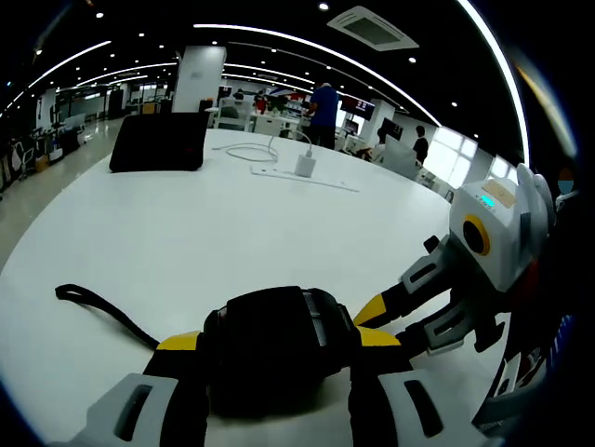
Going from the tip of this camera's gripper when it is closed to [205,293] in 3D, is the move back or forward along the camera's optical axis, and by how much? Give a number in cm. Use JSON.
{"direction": "forward", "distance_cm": 5.1}

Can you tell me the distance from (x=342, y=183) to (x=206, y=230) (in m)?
0.417

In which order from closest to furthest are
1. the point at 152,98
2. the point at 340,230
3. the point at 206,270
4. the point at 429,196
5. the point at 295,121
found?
the point at 206,270
the point at 340,230
the point at 429,196
the point at 295,121
the point at 152,98

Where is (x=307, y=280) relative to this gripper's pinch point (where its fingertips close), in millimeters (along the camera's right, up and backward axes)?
(20, 10, -96)

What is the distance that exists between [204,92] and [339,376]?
19.795ft

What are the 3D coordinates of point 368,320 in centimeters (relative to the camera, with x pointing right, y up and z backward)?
(7.2, -7.4, -15.0)

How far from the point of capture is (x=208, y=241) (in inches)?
8.70

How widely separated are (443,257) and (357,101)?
4.373 meters

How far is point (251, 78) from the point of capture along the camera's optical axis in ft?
15.698

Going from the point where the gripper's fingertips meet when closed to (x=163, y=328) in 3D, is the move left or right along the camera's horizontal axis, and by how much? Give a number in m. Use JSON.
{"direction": "left", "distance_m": 0.103}

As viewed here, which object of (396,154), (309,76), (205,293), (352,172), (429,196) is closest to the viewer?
(205,293)

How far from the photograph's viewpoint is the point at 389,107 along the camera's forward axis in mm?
5026

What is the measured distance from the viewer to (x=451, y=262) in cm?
12.3

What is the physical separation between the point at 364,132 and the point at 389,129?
8.091 ft

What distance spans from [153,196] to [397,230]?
48.1 cm

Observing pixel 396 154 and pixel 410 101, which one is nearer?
pixel 396 154

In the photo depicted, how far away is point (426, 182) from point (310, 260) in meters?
5.866

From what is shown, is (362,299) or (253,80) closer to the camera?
(362,299)

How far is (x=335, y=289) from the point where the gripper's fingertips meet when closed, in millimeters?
108

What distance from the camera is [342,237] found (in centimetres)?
30.3

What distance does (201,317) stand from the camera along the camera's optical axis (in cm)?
14.7

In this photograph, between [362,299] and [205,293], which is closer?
[205,293]

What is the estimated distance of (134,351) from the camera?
100mm

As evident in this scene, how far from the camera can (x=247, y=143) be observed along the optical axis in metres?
0.667

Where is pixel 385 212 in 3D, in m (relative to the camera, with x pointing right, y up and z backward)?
(0.252, 0.058, -0.454)

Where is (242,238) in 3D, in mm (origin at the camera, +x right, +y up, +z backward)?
(-54, -4, -241)

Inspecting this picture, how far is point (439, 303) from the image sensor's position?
22.8 cm
